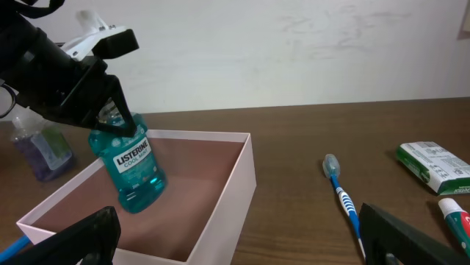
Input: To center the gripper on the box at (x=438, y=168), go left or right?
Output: Right
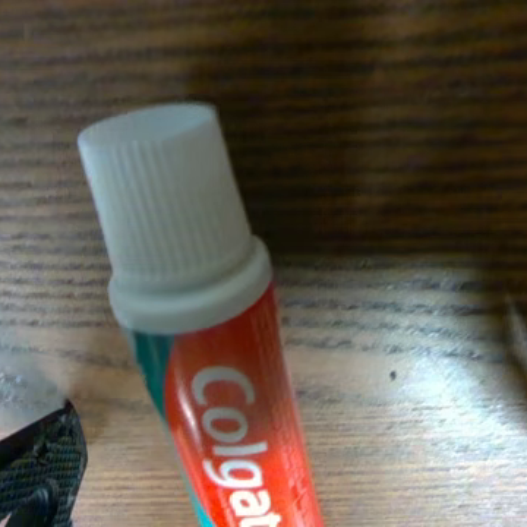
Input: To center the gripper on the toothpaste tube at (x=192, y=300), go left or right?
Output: Left
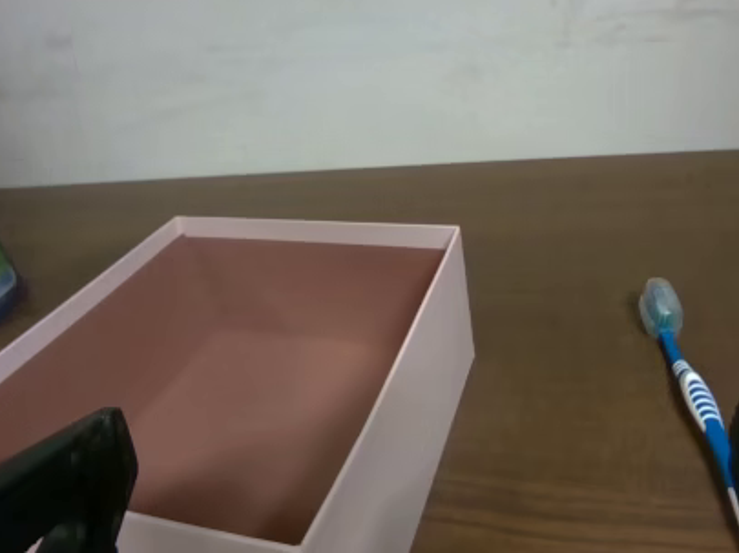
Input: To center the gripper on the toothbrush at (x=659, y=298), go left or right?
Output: Right
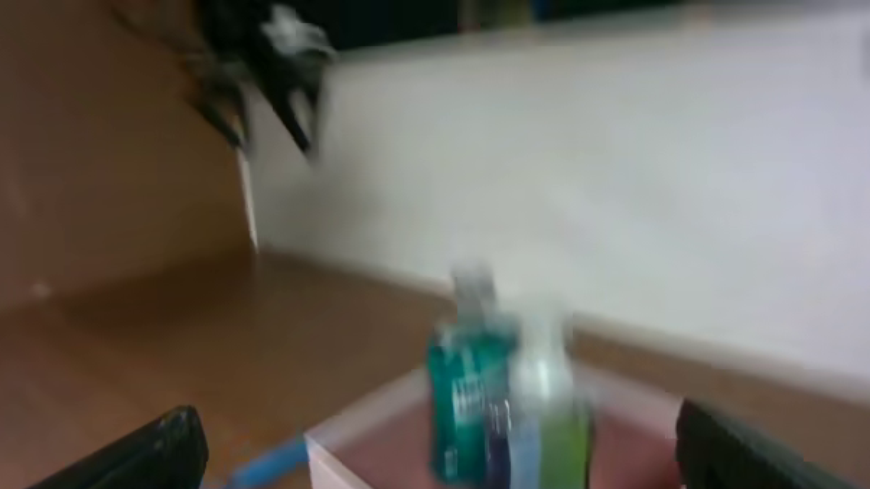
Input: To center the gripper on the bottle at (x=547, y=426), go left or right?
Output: Right
